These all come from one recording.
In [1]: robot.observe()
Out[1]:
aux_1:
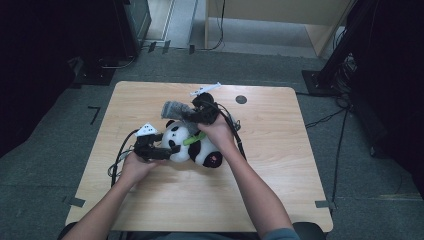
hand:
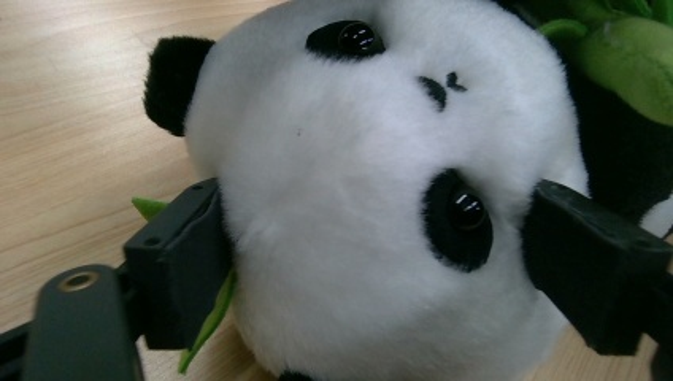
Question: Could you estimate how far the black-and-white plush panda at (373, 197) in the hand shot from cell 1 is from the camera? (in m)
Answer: About 0.074 m.

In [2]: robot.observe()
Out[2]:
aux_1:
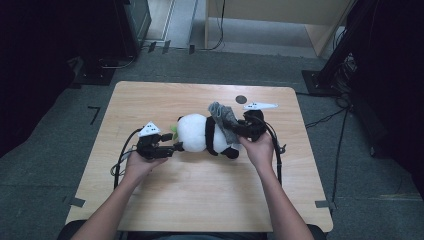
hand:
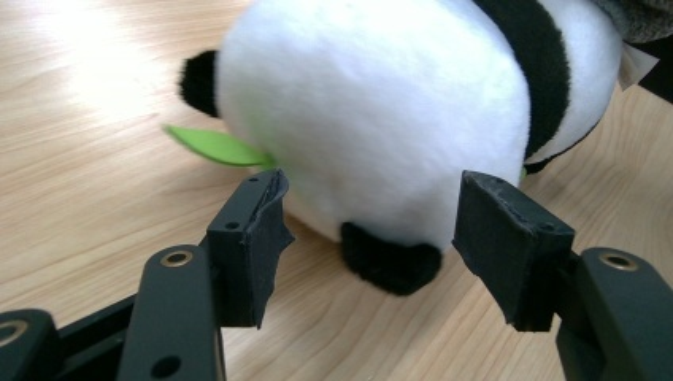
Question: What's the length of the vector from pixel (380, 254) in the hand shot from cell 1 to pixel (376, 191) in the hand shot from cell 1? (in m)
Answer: About 0.014 m.

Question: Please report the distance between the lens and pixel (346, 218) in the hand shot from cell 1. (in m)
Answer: About 0.075 m.

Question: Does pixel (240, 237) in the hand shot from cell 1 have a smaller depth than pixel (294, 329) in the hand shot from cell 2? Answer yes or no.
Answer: Yes.

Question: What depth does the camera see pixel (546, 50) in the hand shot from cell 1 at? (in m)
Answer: About 0.085 m.

